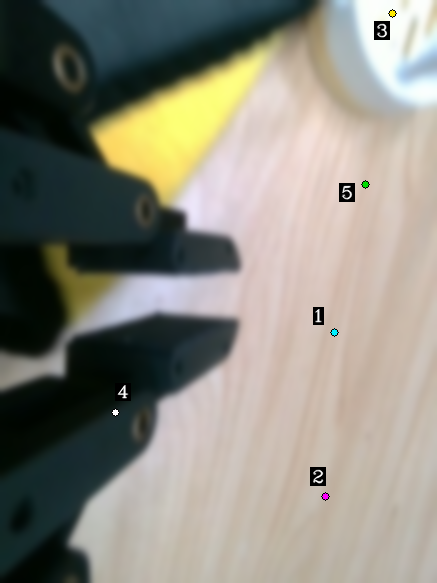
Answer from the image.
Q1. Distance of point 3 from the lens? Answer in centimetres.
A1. Around 15.1cm

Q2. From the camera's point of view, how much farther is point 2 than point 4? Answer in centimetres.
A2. Around 12.6cm

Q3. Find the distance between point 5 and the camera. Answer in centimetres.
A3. Around 17.3cm

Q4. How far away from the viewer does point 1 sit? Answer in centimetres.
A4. Around 17.8cm

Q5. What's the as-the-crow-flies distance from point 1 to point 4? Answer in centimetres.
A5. Around 13.2cm

